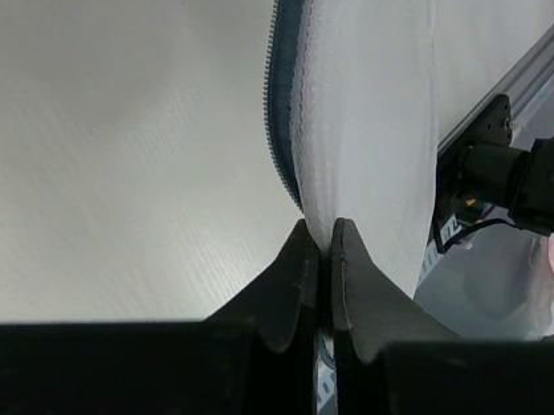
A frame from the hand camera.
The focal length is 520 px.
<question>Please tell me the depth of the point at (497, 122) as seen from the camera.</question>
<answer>55.8 centimeters, roughly.</answer>
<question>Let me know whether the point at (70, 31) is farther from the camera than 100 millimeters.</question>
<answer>Yes</answer>
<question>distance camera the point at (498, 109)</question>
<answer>Depth: 55.2 centimeters.</answer>
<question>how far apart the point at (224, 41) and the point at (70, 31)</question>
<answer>Estimated: 8.8 centimeters.</answer>
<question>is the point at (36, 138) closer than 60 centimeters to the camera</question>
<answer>Yes</answer>
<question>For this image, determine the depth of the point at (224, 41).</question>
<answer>I'd estimate 30.2 centimeters.</answer>
